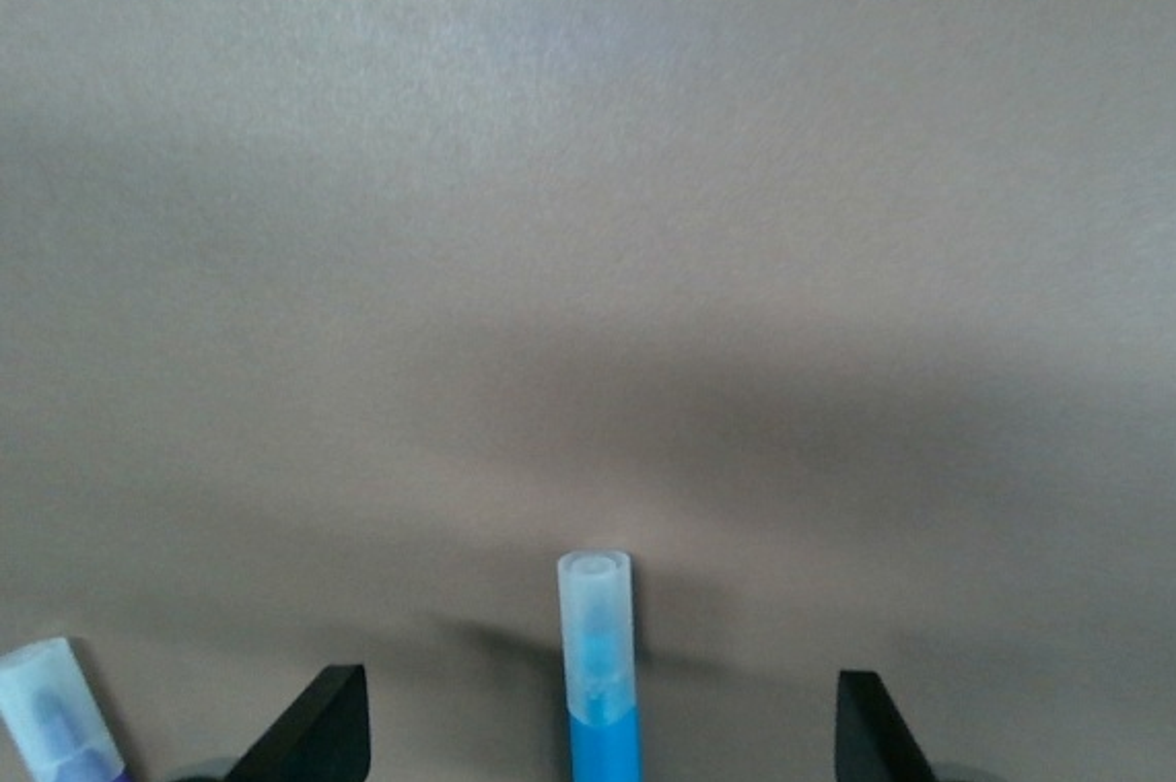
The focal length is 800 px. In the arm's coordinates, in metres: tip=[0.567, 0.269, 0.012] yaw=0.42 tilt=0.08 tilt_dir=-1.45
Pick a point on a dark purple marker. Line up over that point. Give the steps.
Dark purple marker: at (56, 737)
Spot straight below the gripper: (615, 664)
Offset right in the image ≈ -0.127 m
Offset up in the image ≈ -0.018 m
Image right, in the arm's axes = (cos(yaw), sin(yaw)) = (cos(0.42), sin(0.42)) = (0.913, 0.408)
Image up, in the arm's axes = (-sin(yaw), cos(yaw)) = (-0.408, 0.913)
Move = offset right * image right + offset up * image up = -0.127 * (0.913, 0.408) + (-0.018) * (-0.408, 0.913) = (-0.109, -0.068) m
Goal = tip + move = (0.567, 0.269) + (-0.109, -0.068) = (0.458, 0.201) m
Length of the move = sqrt((-0.109)^2 + (-0.068)^2) = 0.128 m
Lined up before the move (within 0.02 m)? 0.128 >= 0.02, so no
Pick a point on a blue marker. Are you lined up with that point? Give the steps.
Blue marker: at (598, 725)
Spot straight below the gripper: (615, 664)
Offset right in the image ≈ -0.004 m
Offset up in the image ≈ -0.014 m
Image right, in the arm's axes = (cos(yaw), sin(yaw)) = (cos(0.42), sin(0.42)) = (0.913, 0.408)
Image up, in the arm's axes = (-sin(yaw), cos(yaw)) = (-0.408, 0.913)
Move = offset right * image right + offset up * image up = -0.004 * (0.913, 0.408) + (-0.014) * (-0.408, 0.913) = (0.002, -0.014) m
Goal = tip + move = (0.567, 0.269) + (0.002, -0.014) = (0.569, 0.255) m
Length of the move = sqrt(0.002^2 + (-0.014)^2) = 0.014 m
Lined up (within 0.02 m)? 0.014 < 0.02, so yes
